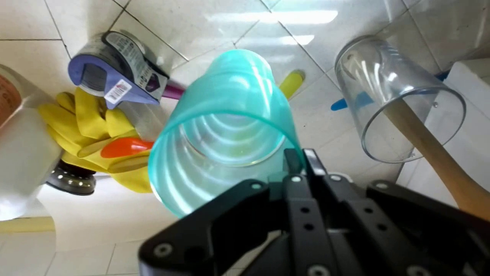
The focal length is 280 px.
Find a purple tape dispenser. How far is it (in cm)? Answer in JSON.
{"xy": [115, 72], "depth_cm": 28.3}
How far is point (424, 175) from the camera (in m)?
0.451
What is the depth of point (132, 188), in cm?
43.8
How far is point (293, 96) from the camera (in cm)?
37.9
